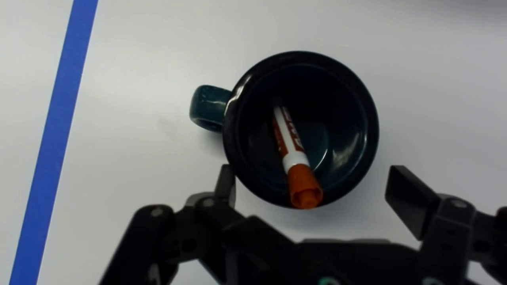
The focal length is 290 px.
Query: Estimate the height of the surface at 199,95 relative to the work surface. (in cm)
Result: 7.6
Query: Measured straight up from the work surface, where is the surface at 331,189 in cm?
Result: 9.3
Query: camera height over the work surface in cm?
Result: 27.7
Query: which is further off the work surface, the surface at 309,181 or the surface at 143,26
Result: surface at 309,181
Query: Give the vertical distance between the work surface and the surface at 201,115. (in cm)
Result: 7.5
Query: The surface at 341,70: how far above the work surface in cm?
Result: 9.0
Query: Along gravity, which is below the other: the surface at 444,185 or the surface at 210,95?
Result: surface at 444,185
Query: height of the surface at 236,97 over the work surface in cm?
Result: 9.0
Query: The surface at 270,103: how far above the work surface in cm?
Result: 3.4
